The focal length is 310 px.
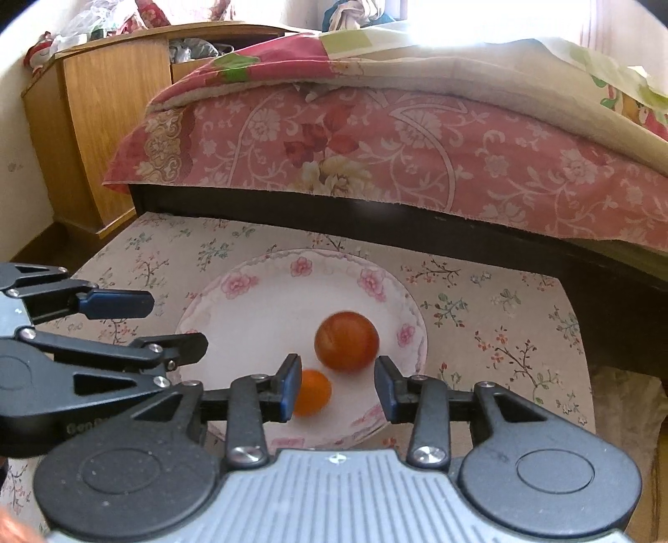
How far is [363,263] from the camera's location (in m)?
0.264

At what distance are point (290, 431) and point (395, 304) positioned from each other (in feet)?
0.400

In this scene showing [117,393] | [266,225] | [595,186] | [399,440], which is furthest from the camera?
[266,225]

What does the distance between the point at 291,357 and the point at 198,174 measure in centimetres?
32.4

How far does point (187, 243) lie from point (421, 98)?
310mm

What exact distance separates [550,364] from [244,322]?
0.260 meters

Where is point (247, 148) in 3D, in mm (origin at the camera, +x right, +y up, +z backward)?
(-103, 163, -320)

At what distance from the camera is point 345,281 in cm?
26.8

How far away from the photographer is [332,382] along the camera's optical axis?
0.678 feet

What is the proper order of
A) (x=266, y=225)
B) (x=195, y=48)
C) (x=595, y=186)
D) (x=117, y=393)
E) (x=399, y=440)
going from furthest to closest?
(x=195, y=48)
(x=266, y=225)
(x=595, y=186)
(x=399, y=440)
(x=117, y=393)

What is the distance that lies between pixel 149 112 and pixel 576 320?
618 mm

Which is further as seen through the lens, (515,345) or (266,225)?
(266,225)

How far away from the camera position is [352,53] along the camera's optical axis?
0.238 meters

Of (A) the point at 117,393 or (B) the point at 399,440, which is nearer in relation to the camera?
(A) the point at 117,393

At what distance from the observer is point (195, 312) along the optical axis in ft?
0.749

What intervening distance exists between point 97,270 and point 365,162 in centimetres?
35.2

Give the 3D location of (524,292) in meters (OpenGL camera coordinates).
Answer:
(0.186, -0.002, -0.269)

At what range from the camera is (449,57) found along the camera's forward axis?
216mm

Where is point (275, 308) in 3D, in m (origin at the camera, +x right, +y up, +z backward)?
(-0.052, -0.015, -0.260)

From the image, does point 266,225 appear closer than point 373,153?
No

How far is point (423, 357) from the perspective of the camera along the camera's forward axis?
7.47 inches

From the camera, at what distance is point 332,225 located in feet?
1.101

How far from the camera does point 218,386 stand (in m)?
0.203
